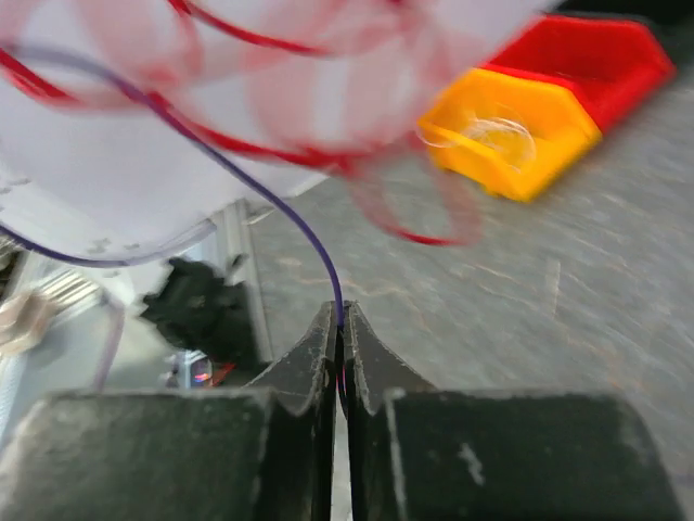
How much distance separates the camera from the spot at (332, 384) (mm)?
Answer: 82mm
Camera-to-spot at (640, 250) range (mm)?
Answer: 406mm
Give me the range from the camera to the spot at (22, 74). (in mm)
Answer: 554mm
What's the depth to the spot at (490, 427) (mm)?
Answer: 32mm
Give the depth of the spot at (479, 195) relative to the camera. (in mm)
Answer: 535mm
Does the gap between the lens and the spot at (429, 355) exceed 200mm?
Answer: yes
